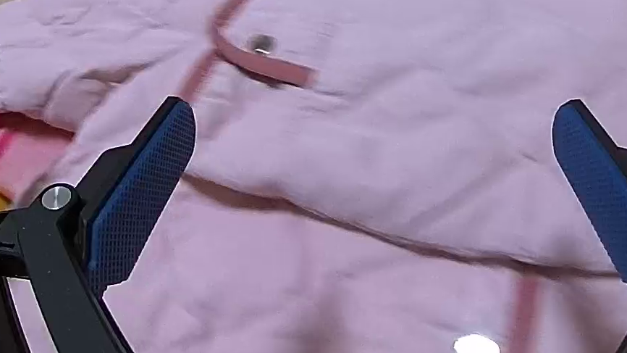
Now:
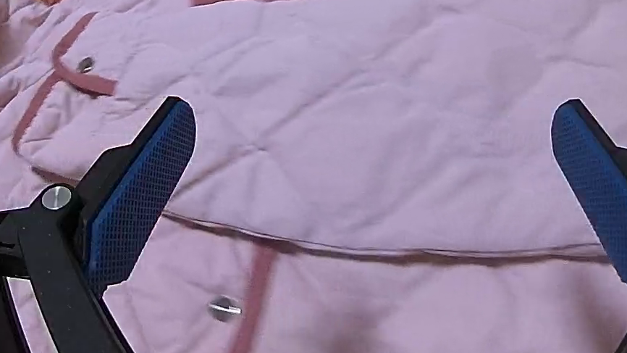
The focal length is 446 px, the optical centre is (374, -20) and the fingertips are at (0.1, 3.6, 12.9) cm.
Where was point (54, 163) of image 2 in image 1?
[214, 163]
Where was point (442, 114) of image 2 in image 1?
out of view
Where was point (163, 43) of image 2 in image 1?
[368, 24]
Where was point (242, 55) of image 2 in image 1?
[488, 45]
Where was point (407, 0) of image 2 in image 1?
out of view
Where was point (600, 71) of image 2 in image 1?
out of view
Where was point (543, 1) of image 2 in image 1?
out of view
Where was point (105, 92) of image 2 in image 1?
[294, 81]
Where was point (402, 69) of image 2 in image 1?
out of view
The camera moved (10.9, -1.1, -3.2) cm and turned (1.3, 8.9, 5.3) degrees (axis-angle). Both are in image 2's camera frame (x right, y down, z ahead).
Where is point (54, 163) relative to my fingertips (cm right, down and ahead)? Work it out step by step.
In image 1: (214, 163)
Lens distortion: too large to triangulate
Depth by eye ≈ 21.0 cm
Right of the camera ≈ -20.2 cm
Down from the camera ≈ 11.6 cm
Offset = (right, down, depth) - fingertips = (-20.2, 11.6, 21.0) - (0.1, 3.6, 12.9) = (-20.3, 8.0, 8.1) cm
Would the fingertips close on that exact spot? no
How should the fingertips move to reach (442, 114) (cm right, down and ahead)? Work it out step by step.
In image 1: out of view, so can't triangulate
Depth by eye ≈ 22.5 cm
Right of the camera ≈ 3.6 cm
Down from the camera ≈ 7.1 cm
Offset = (right, down, depth) - fingertips = (3.6, 7.1, 22.5) - (0.1, 3.6, 12.9) = (3.5, 3.5, 9.6) cm
Would the fingertips close on that exact spot? no
